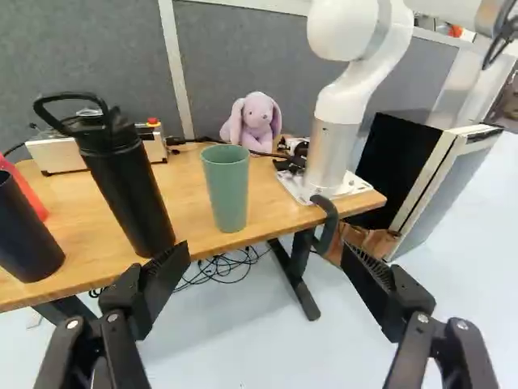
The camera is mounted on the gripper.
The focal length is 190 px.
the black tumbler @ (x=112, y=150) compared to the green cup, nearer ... the black tumbler
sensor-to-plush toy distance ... 695 mm
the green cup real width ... 71 mm
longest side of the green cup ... 180 mm
